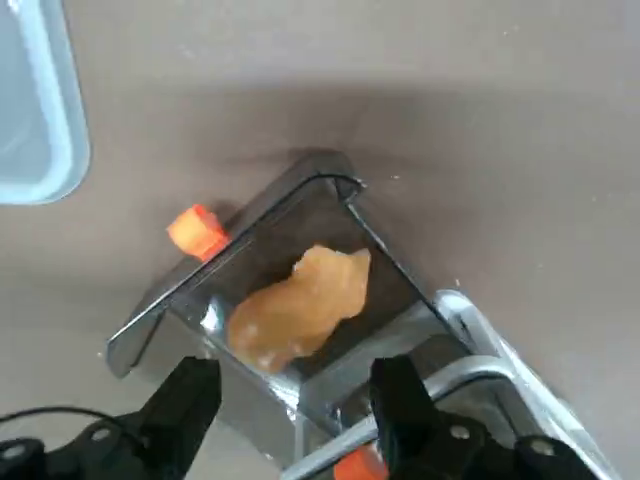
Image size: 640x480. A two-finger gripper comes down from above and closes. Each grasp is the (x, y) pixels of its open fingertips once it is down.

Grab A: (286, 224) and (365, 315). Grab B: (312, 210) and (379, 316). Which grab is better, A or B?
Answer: A

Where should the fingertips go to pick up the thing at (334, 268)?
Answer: [[242, 246], [354, 324]]

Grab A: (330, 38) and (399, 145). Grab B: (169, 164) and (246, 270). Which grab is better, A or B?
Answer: B

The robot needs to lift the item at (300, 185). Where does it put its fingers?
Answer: [[162, 187], [232, 266]]

